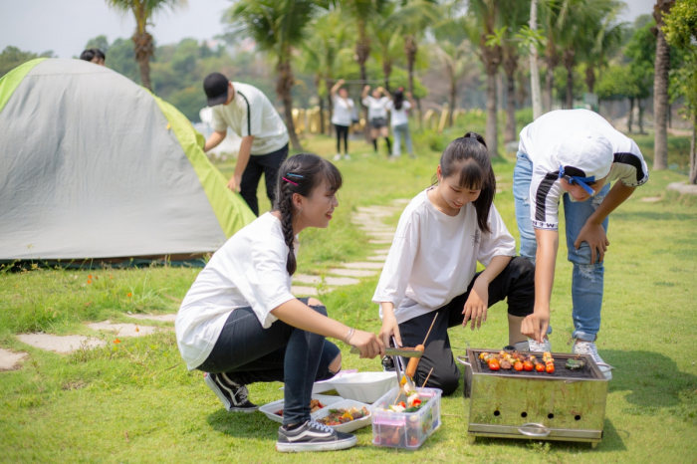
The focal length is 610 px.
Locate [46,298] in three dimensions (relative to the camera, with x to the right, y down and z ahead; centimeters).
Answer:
(-197, 43, 395)

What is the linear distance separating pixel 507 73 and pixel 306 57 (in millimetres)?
9227

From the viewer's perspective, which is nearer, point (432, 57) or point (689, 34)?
point (689, 34)

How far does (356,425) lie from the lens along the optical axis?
245cm

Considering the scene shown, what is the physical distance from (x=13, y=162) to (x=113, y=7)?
5243 mm

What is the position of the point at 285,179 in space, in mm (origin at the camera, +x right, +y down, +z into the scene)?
(-248, -205, 2377)

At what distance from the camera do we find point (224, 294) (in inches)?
94.8

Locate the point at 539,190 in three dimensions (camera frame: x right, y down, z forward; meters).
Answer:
(0.81, -0.18, 2.57)

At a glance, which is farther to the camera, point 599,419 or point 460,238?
point 460,238

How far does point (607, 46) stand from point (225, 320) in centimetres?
2475

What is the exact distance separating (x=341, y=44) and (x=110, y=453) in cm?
2288

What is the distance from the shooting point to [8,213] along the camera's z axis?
5.02 m

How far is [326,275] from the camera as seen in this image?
500 cm

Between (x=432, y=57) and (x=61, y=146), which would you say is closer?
(x=61, y=146)

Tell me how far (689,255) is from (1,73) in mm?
6268

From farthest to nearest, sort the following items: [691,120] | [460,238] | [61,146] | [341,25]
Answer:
[341,25]
[691,120]
[61,146]
[460,238]

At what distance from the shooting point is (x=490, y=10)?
1204cm

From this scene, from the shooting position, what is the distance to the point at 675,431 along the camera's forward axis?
7.75 feet

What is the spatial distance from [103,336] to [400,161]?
998cm

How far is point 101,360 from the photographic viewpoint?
3141 mm

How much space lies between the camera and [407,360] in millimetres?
2867

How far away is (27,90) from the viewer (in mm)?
5234

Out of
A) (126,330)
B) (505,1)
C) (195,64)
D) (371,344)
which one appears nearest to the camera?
(371,344)
